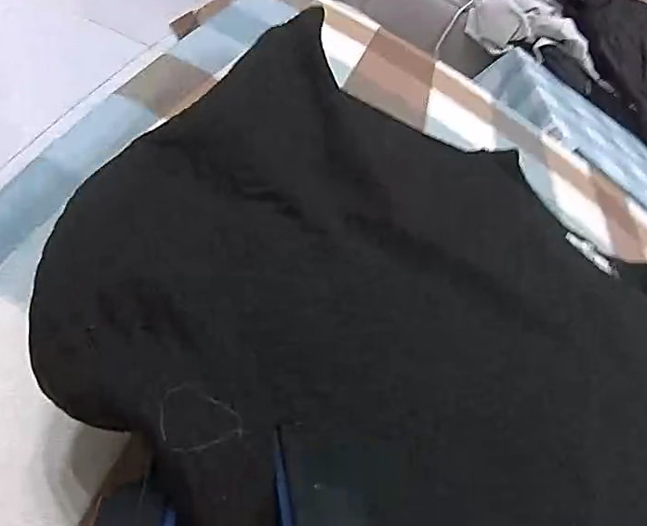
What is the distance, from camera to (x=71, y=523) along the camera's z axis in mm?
124

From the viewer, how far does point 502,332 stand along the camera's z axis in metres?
0.24

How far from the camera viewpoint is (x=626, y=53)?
177.5 centimetres

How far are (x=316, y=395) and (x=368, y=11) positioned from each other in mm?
1746

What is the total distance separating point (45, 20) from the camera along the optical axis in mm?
1287

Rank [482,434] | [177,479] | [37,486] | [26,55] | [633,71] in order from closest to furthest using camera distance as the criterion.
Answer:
[177,479] < [37,486] < [482,434] < [26,55] < [633,71]

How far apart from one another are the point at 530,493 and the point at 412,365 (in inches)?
2.63

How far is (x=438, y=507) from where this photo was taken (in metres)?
0.17

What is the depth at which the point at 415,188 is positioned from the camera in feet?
0.88

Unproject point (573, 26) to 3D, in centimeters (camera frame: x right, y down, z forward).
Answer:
(83.4, -76.0, 163.0)

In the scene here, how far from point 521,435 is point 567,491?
3.2 cm

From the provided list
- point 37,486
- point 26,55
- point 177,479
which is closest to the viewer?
point 177,479

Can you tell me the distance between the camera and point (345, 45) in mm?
453

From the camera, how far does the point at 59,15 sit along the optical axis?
133.4cm

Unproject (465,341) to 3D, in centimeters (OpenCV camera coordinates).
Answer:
(5.6, 3.0, 21.9)

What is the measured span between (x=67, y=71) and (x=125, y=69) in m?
0.16

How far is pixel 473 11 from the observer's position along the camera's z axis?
5.405ft

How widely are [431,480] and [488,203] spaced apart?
0.580 feet

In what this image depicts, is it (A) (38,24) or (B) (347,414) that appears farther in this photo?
(A) (38,24)

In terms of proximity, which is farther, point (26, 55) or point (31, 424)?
point (26, 55)

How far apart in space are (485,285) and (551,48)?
1.68 m

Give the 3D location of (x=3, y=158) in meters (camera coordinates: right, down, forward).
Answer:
(-0.568, -0.198, 0.908)

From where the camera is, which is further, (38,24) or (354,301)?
(38,24)
